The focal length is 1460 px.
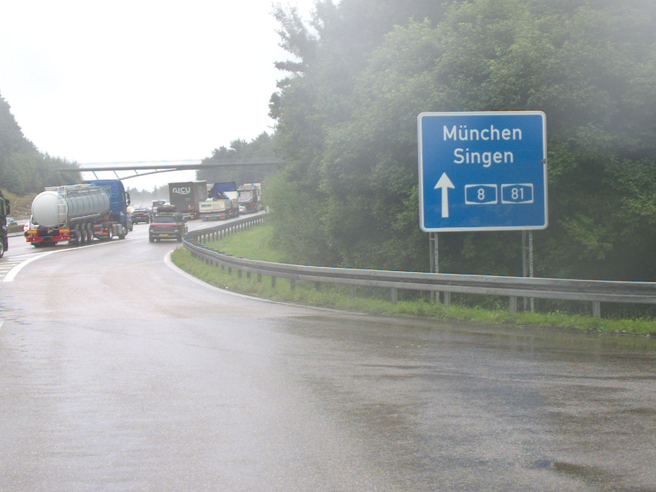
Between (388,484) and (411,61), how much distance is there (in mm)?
26435

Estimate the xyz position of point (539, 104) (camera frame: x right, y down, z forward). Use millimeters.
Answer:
(4676, -3106, 32271)

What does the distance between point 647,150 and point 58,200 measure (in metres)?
50.8

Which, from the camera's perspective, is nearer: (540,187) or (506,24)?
(540,187)

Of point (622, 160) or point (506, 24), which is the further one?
point (506, 24)

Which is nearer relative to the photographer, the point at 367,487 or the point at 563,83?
the point at 367,487

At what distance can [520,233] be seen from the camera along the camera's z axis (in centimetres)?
3342

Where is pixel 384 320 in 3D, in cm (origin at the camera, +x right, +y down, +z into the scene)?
(96, 126, 2486)

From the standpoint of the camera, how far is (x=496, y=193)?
2812cm

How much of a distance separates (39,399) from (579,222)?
812 inches

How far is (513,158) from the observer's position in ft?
92.5

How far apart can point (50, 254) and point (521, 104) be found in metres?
35.7

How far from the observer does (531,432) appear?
10969 mm

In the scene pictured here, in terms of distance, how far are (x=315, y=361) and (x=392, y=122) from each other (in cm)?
1714

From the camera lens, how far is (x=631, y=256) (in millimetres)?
33581

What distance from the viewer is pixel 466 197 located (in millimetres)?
28050

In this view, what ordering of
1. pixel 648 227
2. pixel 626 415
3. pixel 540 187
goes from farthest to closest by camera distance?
pixel 648 227 > pixel 540 187 > pixel 626 415

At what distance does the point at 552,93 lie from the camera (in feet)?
103

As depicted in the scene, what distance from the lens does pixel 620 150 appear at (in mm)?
32138

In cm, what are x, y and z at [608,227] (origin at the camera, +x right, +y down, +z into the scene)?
(608, -39, 3173)

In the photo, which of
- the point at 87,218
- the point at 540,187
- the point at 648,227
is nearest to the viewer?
the point at 540,187

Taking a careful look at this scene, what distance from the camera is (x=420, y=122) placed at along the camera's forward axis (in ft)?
109

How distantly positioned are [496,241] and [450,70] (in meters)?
4.01
